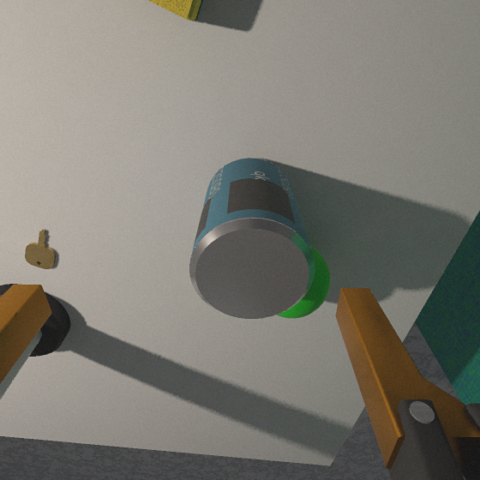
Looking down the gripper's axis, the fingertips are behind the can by 7 centimeters.
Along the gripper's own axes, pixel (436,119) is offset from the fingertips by 16 centimeters right, 3 centimeters up and 18 centimeters forward.
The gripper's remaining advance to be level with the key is 18 centimeters.
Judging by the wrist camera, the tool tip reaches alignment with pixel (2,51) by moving up.
